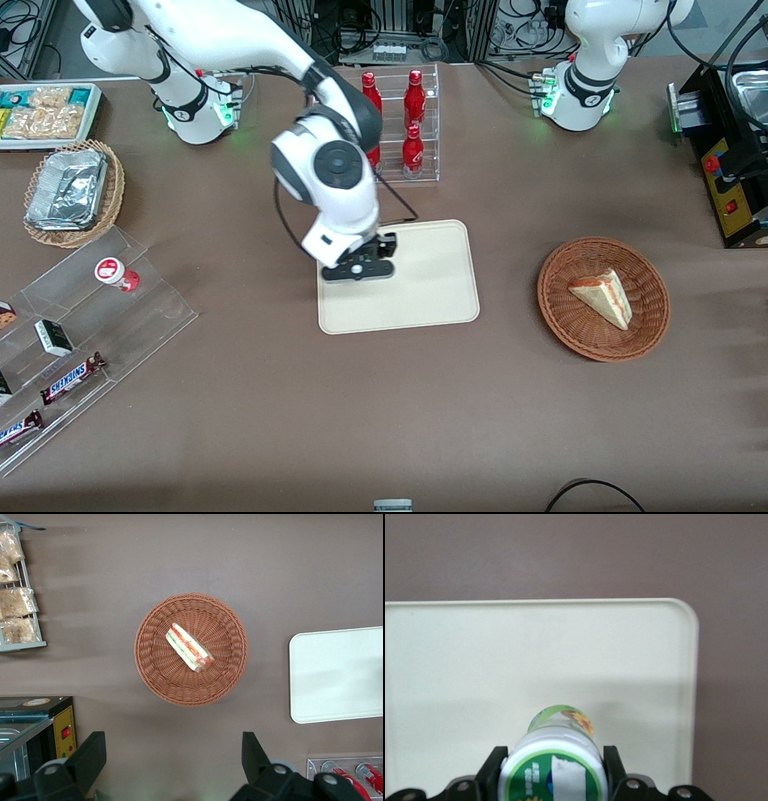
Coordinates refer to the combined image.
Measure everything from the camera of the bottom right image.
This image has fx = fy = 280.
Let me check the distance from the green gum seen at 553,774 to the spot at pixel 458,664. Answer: Around 24.4 cm.
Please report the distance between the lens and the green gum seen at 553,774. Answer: Around 12.7 cm.
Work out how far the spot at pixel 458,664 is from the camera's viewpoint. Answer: Around 32.8 cm.
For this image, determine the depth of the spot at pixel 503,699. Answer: Around 33.1 cm.
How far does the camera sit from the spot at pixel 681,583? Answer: Around 31.7 cm.
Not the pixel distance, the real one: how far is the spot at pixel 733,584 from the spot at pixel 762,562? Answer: Around 4.0 cm.
